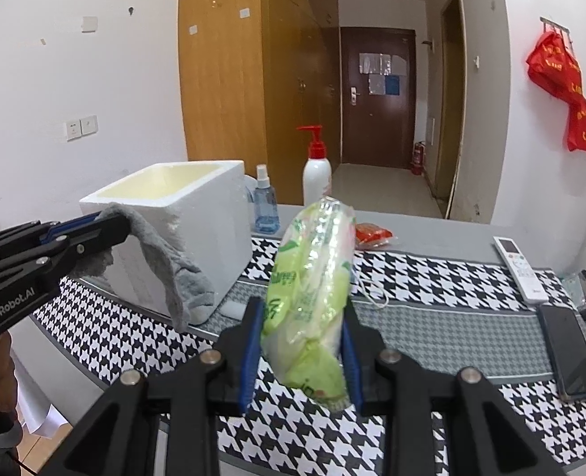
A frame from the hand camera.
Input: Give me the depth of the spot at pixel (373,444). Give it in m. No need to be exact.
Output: 0.2 meters
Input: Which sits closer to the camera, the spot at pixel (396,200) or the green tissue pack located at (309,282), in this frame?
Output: the green tissue pack located at (309,282)
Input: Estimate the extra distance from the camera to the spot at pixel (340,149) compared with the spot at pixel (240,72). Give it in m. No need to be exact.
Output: 2.5 meters
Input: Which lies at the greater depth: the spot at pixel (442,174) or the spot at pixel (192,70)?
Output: the spot at pixel (442,174)
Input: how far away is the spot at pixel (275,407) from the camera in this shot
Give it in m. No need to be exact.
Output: 0.2 meters
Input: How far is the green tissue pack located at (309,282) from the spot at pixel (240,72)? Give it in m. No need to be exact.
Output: 1.6 meters
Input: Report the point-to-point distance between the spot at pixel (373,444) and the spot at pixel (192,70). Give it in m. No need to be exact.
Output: 1.8 meters
